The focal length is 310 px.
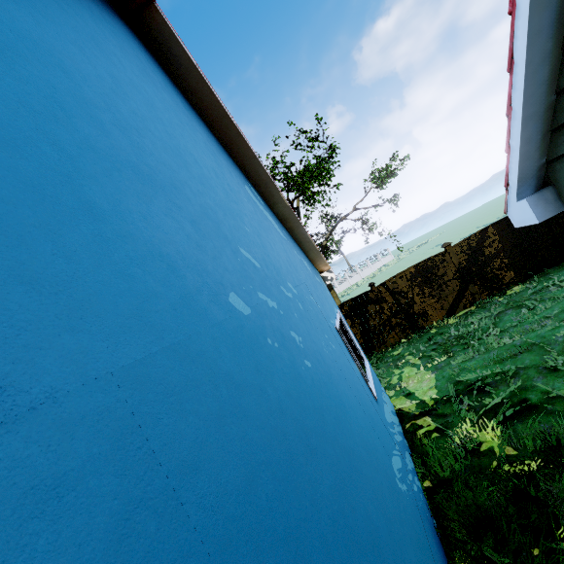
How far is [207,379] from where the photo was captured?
3.82ft

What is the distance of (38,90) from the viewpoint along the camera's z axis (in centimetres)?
115

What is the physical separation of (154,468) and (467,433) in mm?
6532

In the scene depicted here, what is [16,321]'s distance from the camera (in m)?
0.66

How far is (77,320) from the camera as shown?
79 centimetres

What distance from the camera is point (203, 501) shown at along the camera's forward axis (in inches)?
33.6

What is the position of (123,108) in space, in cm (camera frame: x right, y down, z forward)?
(-89, -98, 180)

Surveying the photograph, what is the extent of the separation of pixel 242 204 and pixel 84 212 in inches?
98.5

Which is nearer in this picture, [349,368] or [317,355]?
[317,355]

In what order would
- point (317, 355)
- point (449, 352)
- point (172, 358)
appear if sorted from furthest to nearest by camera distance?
1. point (449, 352)
2. point (317, 355)
3. point (172, 358)

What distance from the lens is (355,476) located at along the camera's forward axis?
6.99ft

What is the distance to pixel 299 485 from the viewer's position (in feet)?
4.49

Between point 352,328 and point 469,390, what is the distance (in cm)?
583

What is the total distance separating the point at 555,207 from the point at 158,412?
14.1ft

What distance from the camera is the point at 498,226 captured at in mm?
11177

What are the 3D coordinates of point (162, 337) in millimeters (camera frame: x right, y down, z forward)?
(-402, 191, 1057)

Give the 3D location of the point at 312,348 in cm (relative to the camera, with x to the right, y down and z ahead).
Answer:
(30, 64, 294)

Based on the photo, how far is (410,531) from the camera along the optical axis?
8.99ft

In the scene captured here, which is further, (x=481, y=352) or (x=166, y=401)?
(x=481, y=352)

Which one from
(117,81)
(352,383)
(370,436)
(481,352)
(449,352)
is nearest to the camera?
(117,81)

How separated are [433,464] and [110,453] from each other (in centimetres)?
600

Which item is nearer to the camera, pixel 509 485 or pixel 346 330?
pixel 509 485

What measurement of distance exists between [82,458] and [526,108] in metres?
3.91
